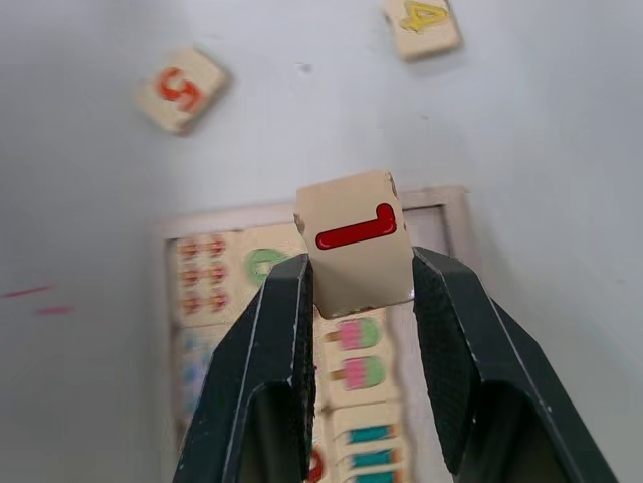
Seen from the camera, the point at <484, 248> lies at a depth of 0.155m.
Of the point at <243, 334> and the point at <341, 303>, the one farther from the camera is the point at <341, 303>.
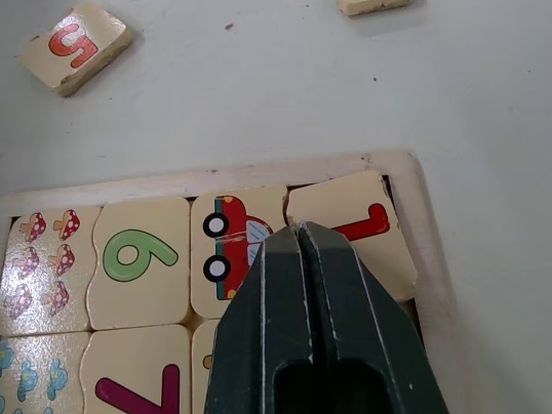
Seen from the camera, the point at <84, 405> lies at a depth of 0.092m.
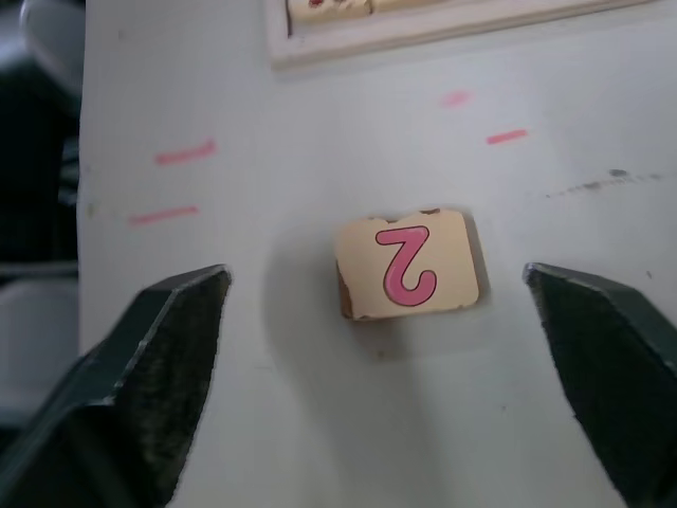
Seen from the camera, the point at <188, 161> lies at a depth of 0.131m.
